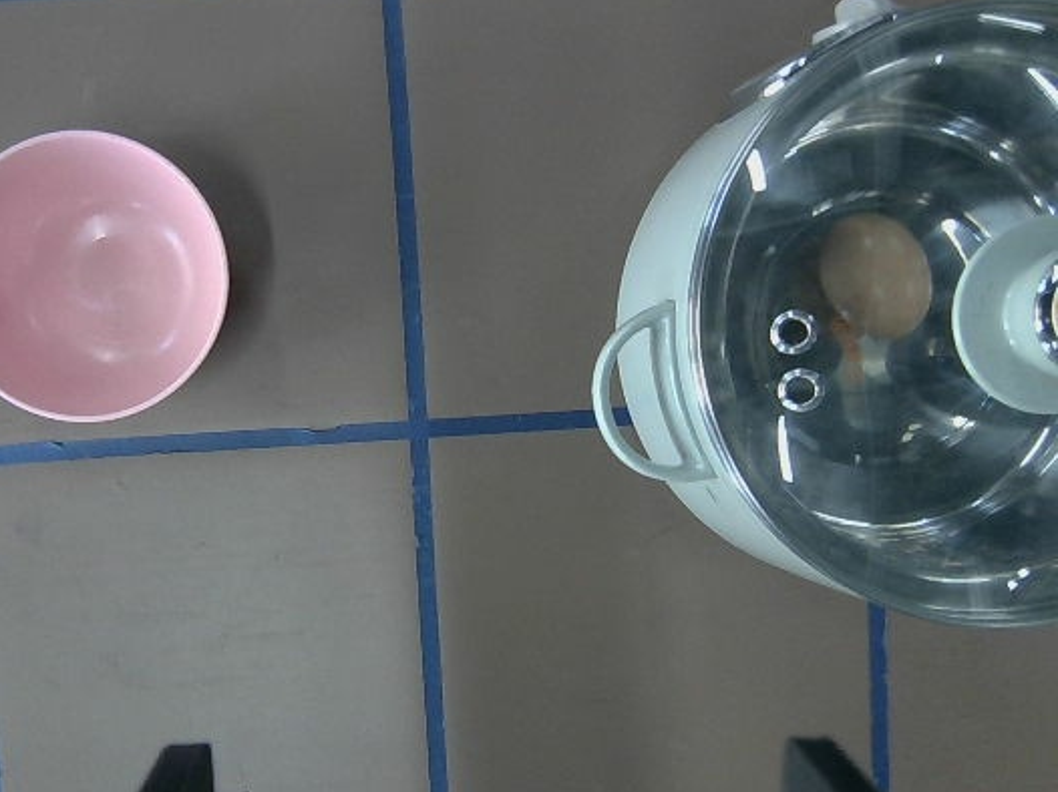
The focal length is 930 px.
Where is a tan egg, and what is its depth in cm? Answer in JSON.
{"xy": [877, 276], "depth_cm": 41.1}
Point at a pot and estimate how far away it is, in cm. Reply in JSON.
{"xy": [831, 346], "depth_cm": 42.8}
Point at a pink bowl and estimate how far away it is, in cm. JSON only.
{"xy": [81, 260], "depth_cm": 47.6}
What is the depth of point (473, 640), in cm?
49.6
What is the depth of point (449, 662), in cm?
49.6
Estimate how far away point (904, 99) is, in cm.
39.0
